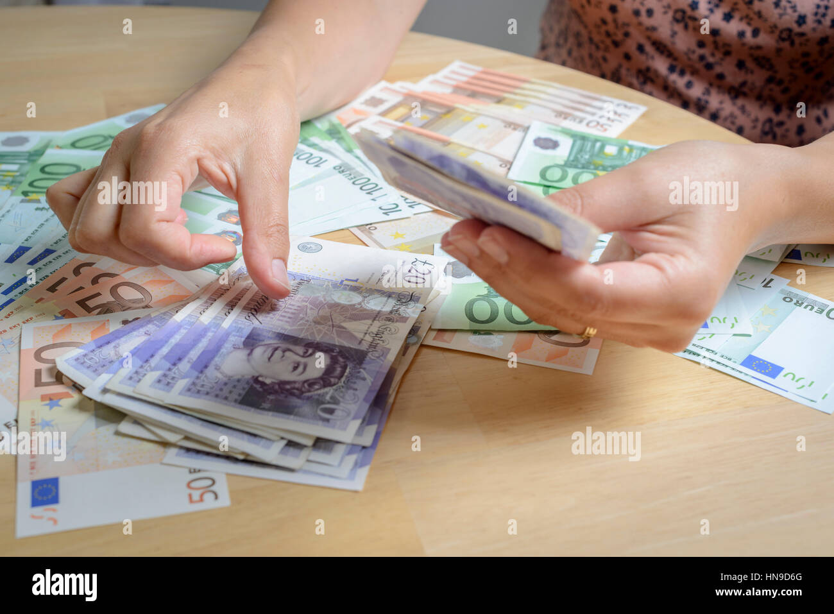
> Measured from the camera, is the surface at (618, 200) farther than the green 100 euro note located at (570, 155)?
No.
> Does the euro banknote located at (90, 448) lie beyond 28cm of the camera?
Yes.
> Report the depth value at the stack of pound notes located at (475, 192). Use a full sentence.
The range from the camera to the stack of pound notes located at (475, 192) is 33.2cm.
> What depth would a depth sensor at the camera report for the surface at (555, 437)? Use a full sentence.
From where the picture was taken, the surface at (555, 437) is about 36.8cm away.
